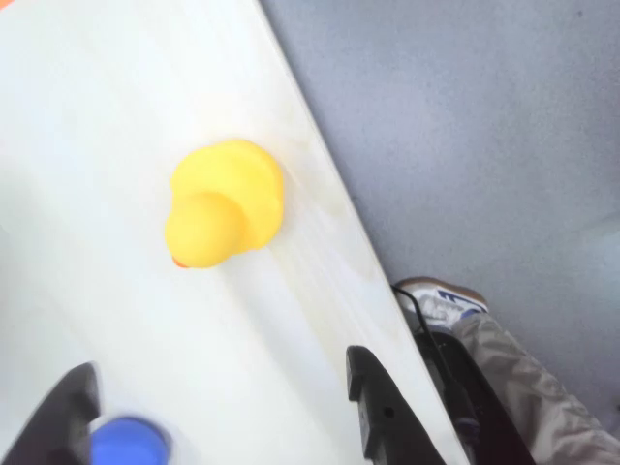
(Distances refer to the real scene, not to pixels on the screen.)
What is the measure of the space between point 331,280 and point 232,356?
7.5cm

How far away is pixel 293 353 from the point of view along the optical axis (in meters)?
0.20

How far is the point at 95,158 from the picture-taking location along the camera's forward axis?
0.19 m

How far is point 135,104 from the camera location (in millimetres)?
185

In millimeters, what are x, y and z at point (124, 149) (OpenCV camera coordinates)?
(-88, -58, 188)

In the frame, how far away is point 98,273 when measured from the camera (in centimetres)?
19.7

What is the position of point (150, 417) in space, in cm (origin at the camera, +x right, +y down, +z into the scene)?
(-8.1, 9.9, 20.5)

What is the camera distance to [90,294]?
19.9 centimetres

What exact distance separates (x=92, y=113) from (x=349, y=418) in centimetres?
22.9

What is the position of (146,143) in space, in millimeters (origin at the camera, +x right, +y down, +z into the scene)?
(-76, -62, 187)

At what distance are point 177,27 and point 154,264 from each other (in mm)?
129

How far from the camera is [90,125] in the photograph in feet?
0.61

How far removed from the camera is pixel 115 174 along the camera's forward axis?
0.19 m

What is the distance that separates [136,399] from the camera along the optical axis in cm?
20.4

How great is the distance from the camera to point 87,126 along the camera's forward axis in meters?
0.19

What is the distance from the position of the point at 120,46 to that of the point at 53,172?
7.8 centimetres

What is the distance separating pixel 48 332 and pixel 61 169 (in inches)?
3.80

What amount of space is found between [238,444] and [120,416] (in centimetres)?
7.4
